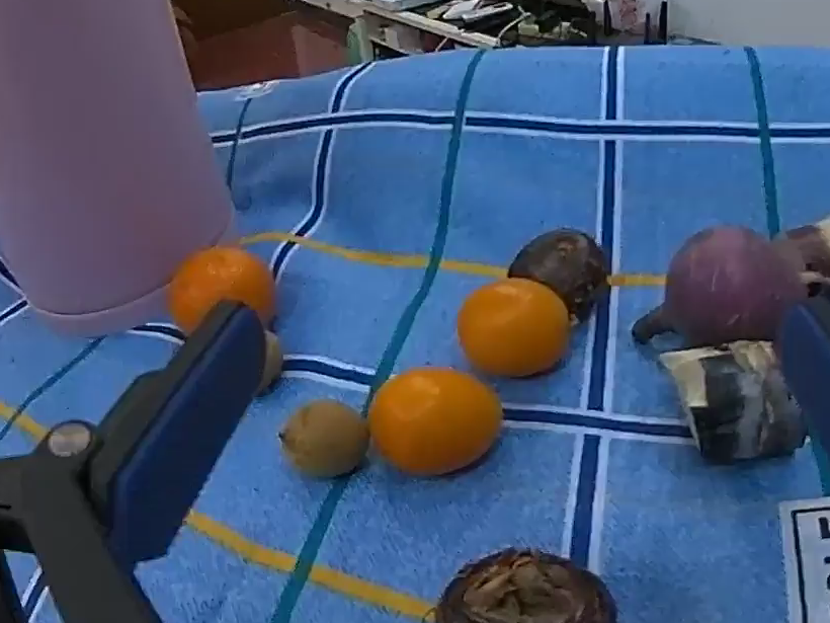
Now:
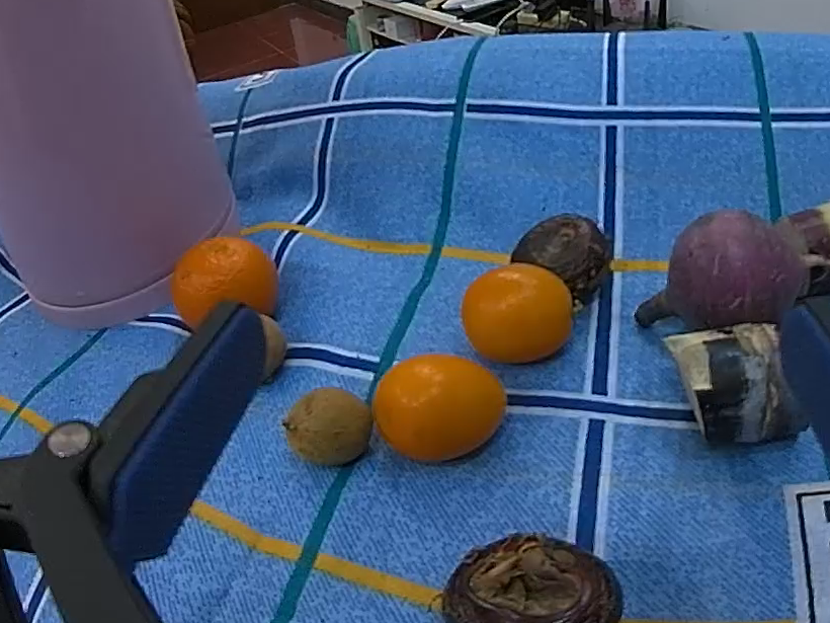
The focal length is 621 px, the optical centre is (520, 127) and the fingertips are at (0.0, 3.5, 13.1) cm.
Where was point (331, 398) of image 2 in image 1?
[327, 410]
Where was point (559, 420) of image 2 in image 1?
[554, 435]
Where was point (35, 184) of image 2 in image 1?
[35, 190]
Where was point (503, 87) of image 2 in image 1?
[503, 100]
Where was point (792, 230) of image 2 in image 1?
[789, 246]
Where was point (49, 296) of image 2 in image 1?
[46, 302]
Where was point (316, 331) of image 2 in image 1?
[313, 343]
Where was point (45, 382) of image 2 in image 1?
[42, 388]
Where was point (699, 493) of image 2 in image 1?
[695, 510]
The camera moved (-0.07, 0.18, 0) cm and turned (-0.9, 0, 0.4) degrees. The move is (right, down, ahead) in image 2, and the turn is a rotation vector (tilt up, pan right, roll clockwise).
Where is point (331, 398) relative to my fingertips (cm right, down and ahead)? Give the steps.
In image 1: (327, 410)
Lens distortion: too large to triangulate
Estimated depth ≈ 18.0 cm
Right of the camera ≈ -6.1 cm
Down from the camera ≈ 8.7 cm
From the fingertips = (right, down, depth) - fingertips = (-6.1, 8.7, 18.0) - (0.0, 3.5, 13.1) = (-6.1, 5.2, 4.9) cm
Between the fingers? no
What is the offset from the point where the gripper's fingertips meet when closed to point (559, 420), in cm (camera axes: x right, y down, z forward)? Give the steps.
In image 1: (554, 435)
Lens distortion: too large to triangulate
Estimated depth ≈ 19.1 cm
Right of the camera ≈ 1.3 cm
Down from the camera ≈ 9.8 cm
From the fingertips = (right, down, depth) - fingertips = (1.3, 9.8, 19.1) - (0.0, 3.5, 13.1) = (1.3, 6.3, 6.0) cm
Between the fingers? no
